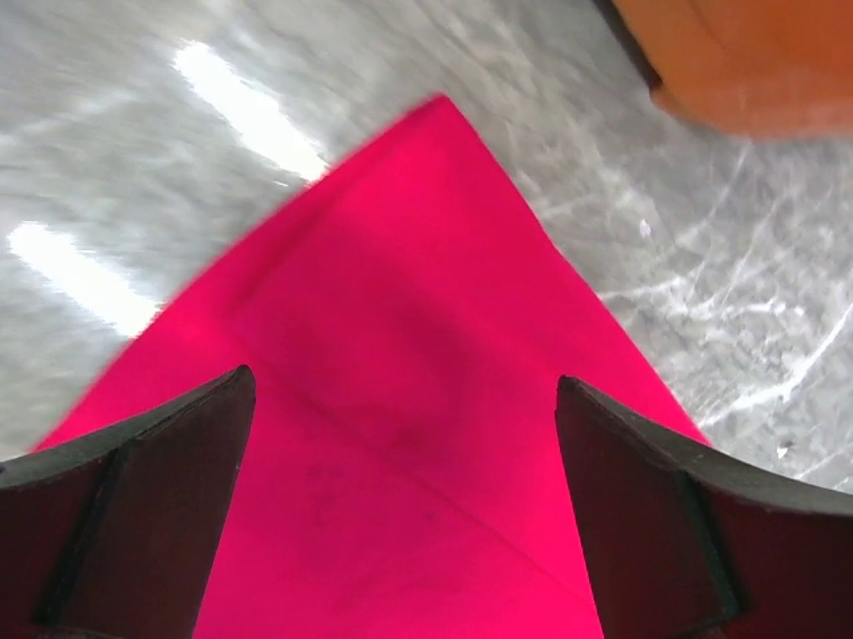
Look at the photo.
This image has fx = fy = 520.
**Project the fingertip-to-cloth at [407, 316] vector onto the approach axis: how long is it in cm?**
6.3 cm

